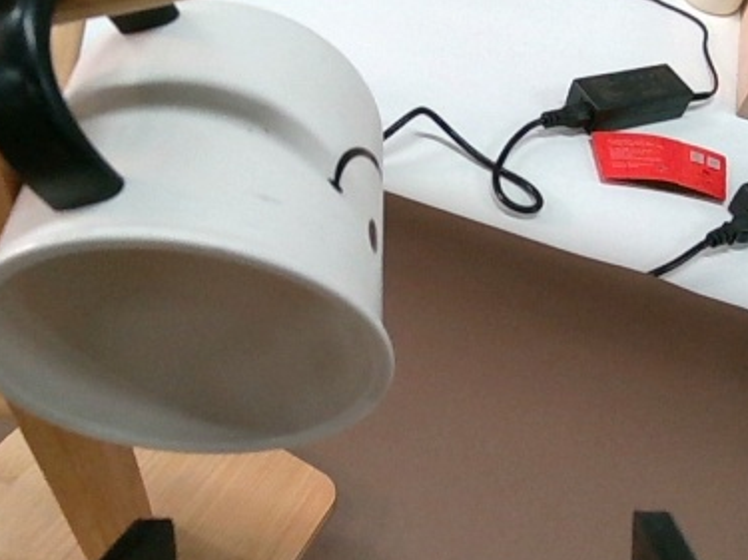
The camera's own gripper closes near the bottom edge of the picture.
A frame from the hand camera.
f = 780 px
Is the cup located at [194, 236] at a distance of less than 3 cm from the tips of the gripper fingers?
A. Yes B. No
B. No
